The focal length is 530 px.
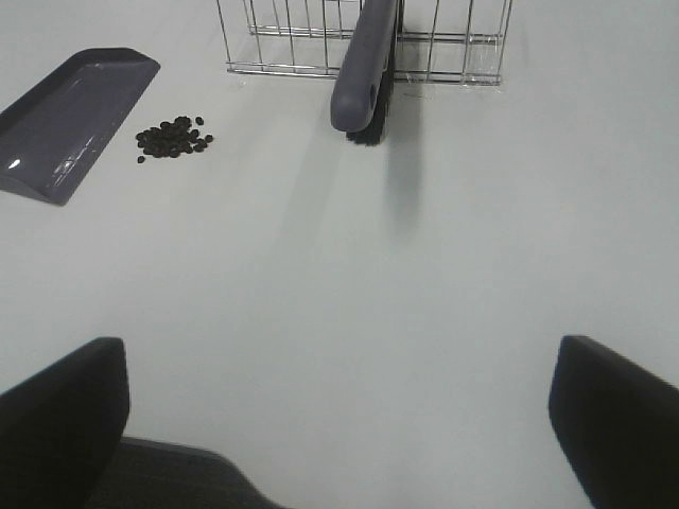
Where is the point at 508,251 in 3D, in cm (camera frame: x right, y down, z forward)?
(13.3, 1.2, 42.0)

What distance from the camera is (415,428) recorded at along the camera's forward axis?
337 mm

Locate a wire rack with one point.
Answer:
(288,44)

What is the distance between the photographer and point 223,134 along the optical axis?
20.53 inches

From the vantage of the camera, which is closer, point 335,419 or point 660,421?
point 660,421

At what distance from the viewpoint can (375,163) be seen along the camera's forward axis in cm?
48.8

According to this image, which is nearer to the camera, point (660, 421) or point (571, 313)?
point (660, 421)

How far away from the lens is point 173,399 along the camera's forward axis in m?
0.35

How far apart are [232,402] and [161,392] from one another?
4.9 centimetres

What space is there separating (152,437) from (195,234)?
16.4cm

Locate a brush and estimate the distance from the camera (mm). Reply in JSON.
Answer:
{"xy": [361, 64], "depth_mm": 350}

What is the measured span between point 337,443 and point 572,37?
51.9 centimetres

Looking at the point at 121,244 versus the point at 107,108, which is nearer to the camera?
the point at 121,244

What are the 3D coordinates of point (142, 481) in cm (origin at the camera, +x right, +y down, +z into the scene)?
(-11.9, 14.8, 32.4)

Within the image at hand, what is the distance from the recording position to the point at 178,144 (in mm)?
512

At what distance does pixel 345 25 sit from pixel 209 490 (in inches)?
20.73

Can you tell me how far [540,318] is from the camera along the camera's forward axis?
382mm

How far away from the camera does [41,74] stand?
0.59 metres

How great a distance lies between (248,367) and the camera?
36.6cm
